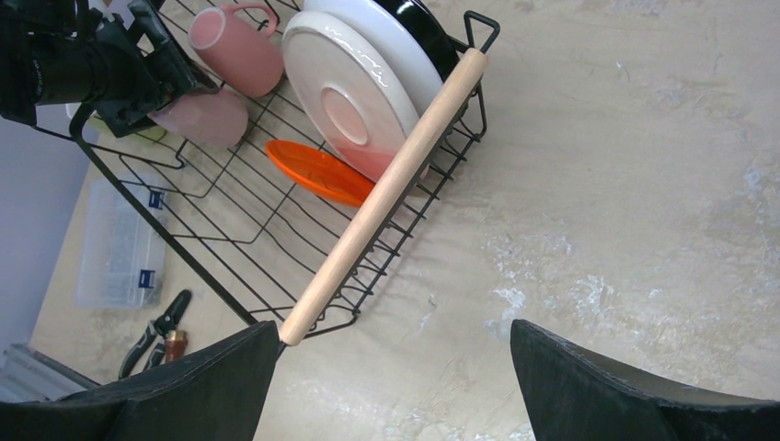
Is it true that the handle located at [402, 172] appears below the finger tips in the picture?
no
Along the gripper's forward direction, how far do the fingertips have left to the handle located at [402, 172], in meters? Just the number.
0.15
